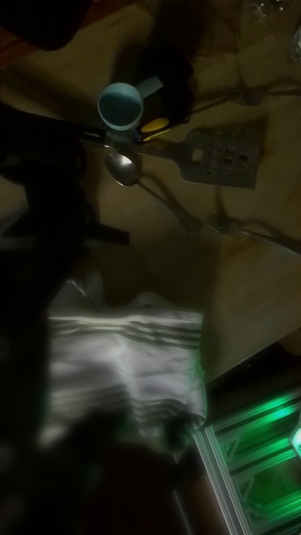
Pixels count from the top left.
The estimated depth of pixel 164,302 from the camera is 0.471 meters.
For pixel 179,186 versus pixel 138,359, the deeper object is pixel 179,186.
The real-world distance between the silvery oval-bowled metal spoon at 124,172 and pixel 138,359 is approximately 0.301 meters.
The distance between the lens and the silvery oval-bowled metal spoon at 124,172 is 0.512 meters.
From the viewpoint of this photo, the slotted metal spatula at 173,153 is 0.519 meters away.
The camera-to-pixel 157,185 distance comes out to 0.518 meters.
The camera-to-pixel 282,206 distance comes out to 0.533 meters.
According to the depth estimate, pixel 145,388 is 0.448 meters from the camera.
